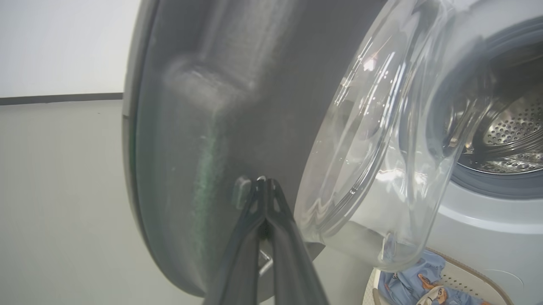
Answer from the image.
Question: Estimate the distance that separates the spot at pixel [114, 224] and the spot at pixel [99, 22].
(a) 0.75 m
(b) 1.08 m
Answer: b

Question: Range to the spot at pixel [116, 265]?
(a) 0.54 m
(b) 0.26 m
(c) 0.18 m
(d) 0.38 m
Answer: a

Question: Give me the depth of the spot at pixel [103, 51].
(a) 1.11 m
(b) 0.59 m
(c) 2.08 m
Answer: a

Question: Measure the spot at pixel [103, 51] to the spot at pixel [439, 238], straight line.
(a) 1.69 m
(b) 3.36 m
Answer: a

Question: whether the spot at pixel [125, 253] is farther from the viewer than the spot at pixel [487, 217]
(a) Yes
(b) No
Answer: a

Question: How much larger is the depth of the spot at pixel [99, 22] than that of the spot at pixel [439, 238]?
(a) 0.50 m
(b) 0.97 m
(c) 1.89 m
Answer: a

